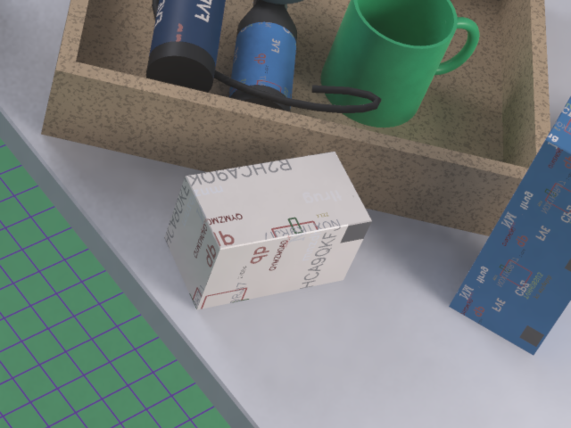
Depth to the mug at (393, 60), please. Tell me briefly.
The scene depth at the mug at (393, 60) is 1.36m.

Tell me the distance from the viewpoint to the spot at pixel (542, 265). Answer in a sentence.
Relative to the camera, the spot at pixel (542, 265) sits at a depth of 1.25m.

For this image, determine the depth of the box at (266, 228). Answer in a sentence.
The distance from the camera to the box at (266, 228) comes out to 1.23m.

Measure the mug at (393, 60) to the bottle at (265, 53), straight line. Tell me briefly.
The mug at (393, 60) and the bottle at (265, 53) are 0.10m apart.

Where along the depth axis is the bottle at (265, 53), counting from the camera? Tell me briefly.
The bottle at (265, 53) appears at a camera distance of 1.37m.

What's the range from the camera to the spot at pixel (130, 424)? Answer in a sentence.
Relative to the camera, the spot at pixel (130, 424) sits at a depth of 1.93m.

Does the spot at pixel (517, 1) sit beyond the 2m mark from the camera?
No.

